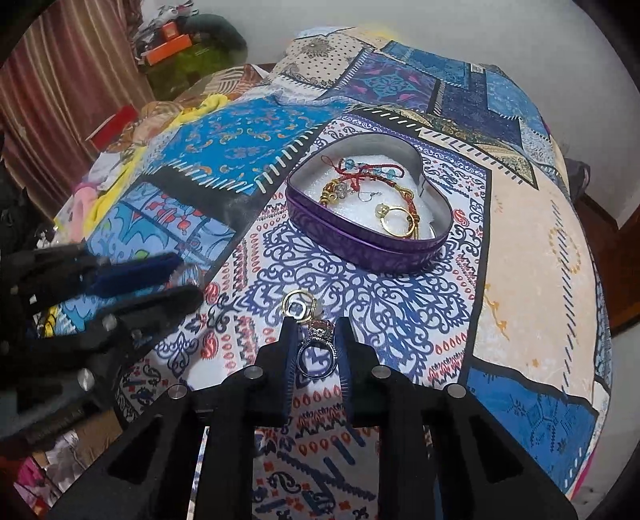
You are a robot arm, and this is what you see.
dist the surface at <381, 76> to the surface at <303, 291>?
52.5 centimeters.

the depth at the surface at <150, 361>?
12.0 centimeters.

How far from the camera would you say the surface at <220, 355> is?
12.2 centimeters.

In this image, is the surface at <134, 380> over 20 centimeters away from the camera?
No.

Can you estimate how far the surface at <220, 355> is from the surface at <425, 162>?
22.2 centimeters.

